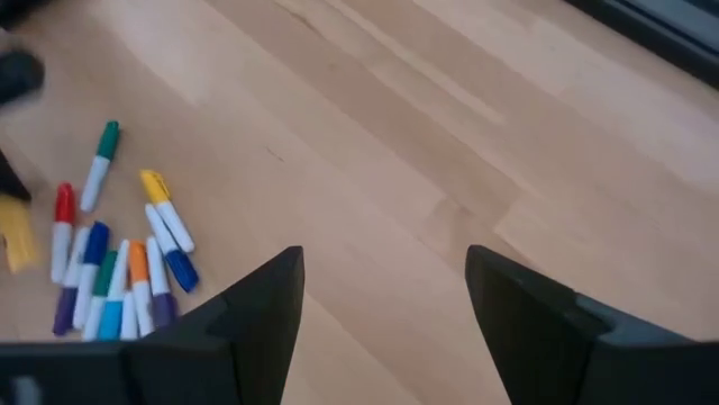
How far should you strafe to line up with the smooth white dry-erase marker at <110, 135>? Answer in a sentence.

With respect to the gripper tips, the lateral displacement of the smooth white dry-erase marker at <110, 135> is 24.4cm to the left.

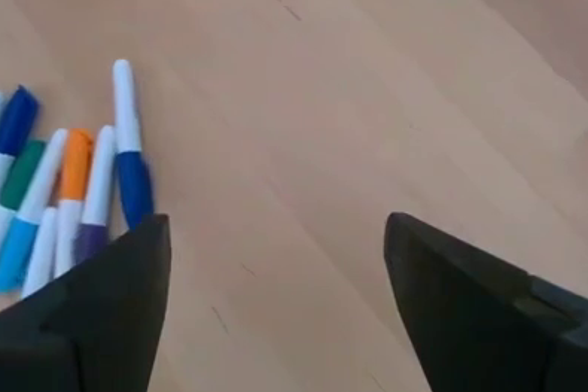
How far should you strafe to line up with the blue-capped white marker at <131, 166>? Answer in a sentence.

With respect to the gripper tips, the lateral displacement of the blue-capped white marker at <131, 166> is 6.6cm to the left.

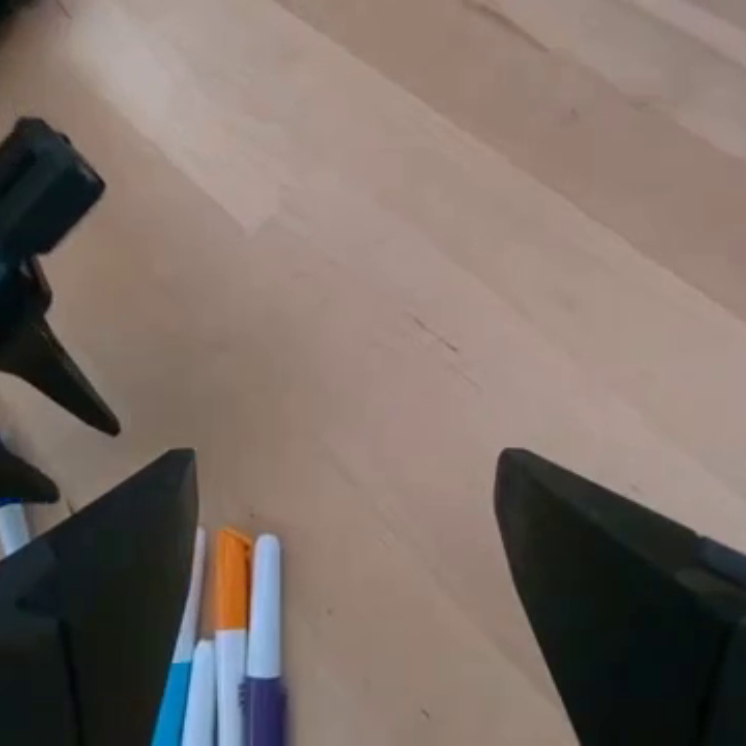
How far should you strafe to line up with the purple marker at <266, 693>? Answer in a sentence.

With respect to the gripper tips, the lateral displacement of the purple marker at <266, 693> is 2.0cm to the left.

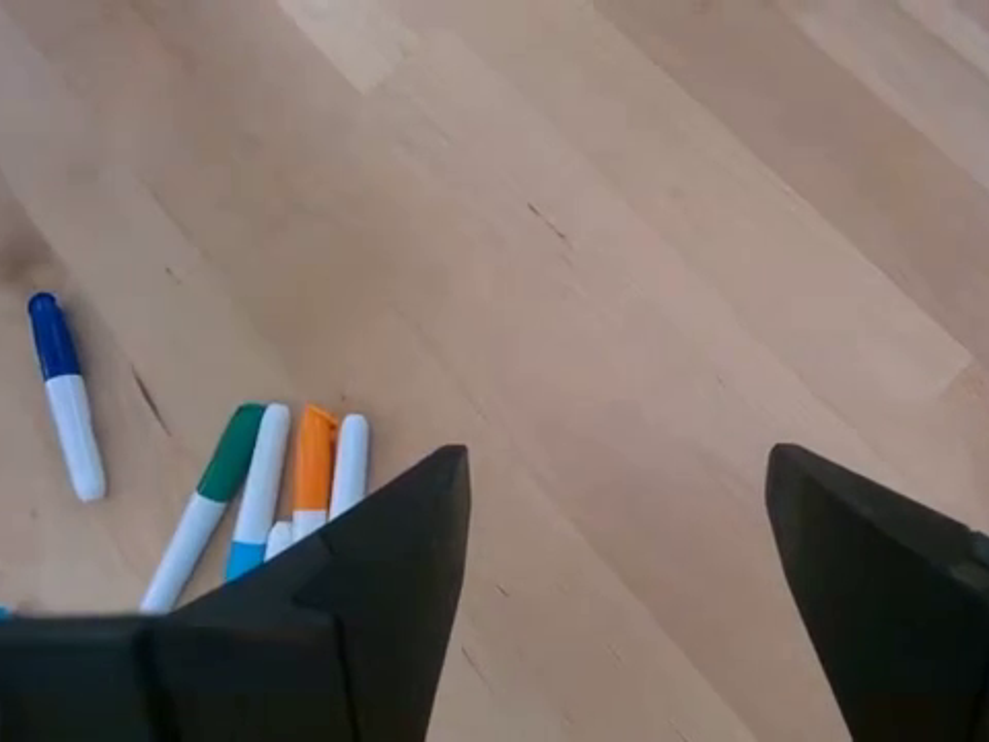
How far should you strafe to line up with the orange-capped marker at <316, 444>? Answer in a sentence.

With respect to the gripper tips, the lateral displacement of the orange-capped marker at <316, 444> is 9.8cm to the left.

